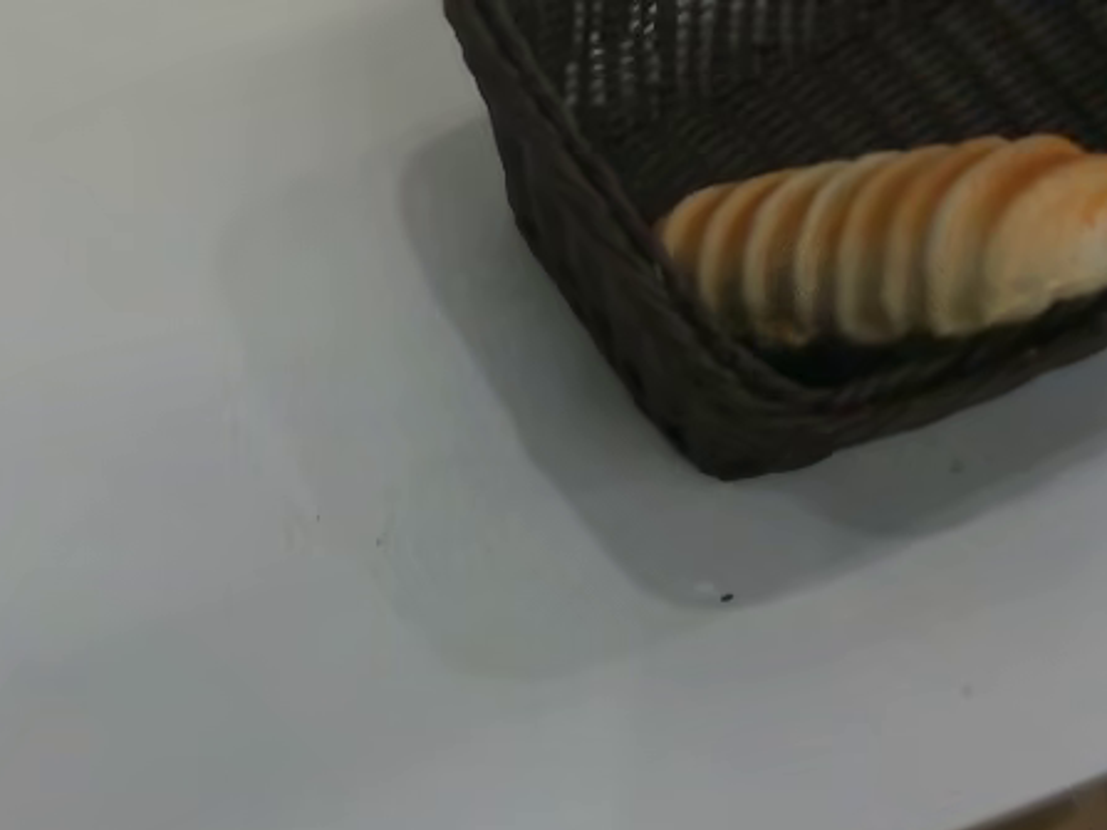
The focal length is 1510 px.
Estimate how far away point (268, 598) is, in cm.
45.7
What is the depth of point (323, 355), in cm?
49.1
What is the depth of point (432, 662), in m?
0.45
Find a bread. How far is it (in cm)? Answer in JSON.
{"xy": [912, 236], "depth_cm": 37.7}
